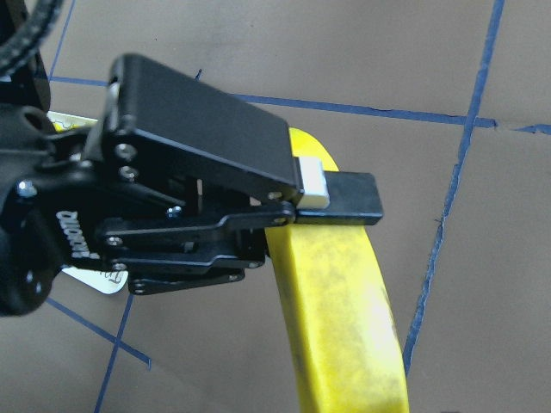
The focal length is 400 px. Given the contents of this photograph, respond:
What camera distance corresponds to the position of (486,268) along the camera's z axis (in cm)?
38.8

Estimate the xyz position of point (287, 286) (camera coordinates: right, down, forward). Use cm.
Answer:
(0.5, 3.5, 17.2)

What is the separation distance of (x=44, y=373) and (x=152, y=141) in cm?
71.7

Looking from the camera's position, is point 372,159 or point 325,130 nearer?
point 372,159

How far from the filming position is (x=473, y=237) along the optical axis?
0.398 meters

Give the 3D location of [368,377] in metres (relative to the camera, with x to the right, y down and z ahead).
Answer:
(0.037, 0.069, 0.159)

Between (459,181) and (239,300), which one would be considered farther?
(239,300)

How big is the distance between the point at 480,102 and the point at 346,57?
171 mm

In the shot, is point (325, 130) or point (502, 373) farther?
point (325, 130)

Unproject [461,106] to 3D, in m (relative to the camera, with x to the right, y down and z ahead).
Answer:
(0.198, -0.106, 0.424)

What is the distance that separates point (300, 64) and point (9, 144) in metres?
0.442

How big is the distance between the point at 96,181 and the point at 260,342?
39.7 cm

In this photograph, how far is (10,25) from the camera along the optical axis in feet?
0.589

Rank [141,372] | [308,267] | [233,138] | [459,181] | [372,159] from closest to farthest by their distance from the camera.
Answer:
[233,138], [308,267], [459,181], [372,159], [141,372]

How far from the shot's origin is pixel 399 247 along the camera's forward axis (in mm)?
430

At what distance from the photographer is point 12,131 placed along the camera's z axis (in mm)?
147

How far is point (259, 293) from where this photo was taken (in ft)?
1.644

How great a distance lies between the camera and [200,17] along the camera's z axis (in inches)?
25.12

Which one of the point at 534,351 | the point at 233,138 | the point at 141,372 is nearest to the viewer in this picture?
the point at 233,138

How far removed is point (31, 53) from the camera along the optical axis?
14.6cm

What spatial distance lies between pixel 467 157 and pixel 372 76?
14.9 cm

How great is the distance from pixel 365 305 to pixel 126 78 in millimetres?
125

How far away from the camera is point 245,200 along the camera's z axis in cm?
16.4
